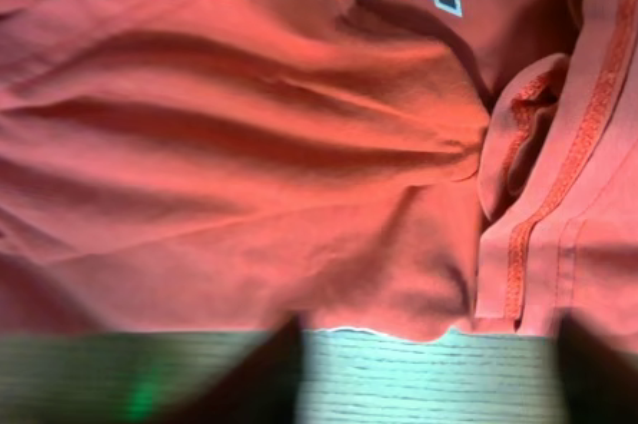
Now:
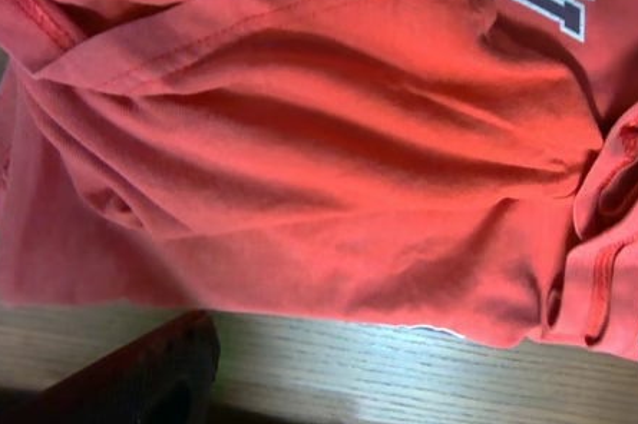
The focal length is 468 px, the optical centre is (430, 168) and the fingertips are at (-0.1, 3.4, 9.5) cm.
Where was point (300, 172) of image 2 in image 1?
[185, 178]
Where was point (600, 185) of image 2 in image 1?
[502, 163]
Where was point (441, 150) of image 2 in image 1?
[330, 141]
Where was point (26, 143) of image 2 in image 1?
out of view
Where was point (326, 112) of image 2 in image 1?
[204, 113]
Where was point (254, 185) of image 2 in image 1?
[140, 196]
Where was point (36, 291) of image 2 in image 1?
out of view
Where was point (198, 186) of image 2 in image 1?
[75, 202]
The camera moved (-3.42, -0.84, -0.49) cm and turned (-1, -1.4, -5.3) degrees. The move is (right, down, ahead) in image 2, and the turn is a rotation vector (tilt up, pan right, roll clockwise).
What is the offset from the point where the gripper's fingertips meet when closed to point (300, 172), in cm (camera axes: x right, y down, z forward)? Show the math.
Match in image 1: (185, 178)
Lens distortion: small
Corrected for the turn = (185, 178) rotated by (1, 1.4, 5.3) degrees = (200, 148)
Shift in x = 200 - 300 = -100 px
Pixels from centre = 200 - 430 = -230 px
Depth = (focal length * move right - pixels from centre * move ahead) / shift = (468 * (-3.42) - (-230) * (-0.49)) / (-100) = (-1600.56 - 112.7) / (-100) = -1713.26 / (-100) = 17.1 cm
Right of the camera = (x - centre x) * depth / focal length = (300 - 430) * 17.1 / 468 = -4.8 cm
Down from the camera = (y - centre y) * depth / focal length = (172 - 168) * 17.1 / 468 = 0.1 cm
Offset = (right, down, depth) - fingertips = (-4.8, 0.1, 17.1) - (-0.1, 3.4, 9.5) = (-4.7, -3.3, 7.6) cm
Between the fingers? no
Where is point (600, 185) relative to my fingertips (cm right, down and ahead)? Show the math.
Match in image 1: (502, 163)
Lens distortion: small
Corrected for the turn = (502, 163) rotated by (1, 1.4, 5.3) degrees = (514, 162)
Shift in x = 514 - 600 = -86 px
Pixels from centre = 514 - 430 = 84 px
Depth = (focal length * move right - pixels from centre * move ahead) / shift = (468 * (-3.42) - 84 * (-0.49)) / (-86) = (-1600.56 - (-41.16)) / (-86) = -1559.4 / (-86) = 18.1 cm
Right of the camera = (x - centre x) * depth / focal length = (600 - 430) * 18.1 / 468 = 6.6 cm
Down from the camera = (y - centre y) * depth / focal length = (185 - 168) * 18.1 / 468 = 0.7 cm
Offset = (right, down, depth) - fingertips = (6.6, 0.7, 18.1) - (-0.1, 3.4, 9.5) = (6.7, -2.7, 8.6) cm
Between the fingers? no
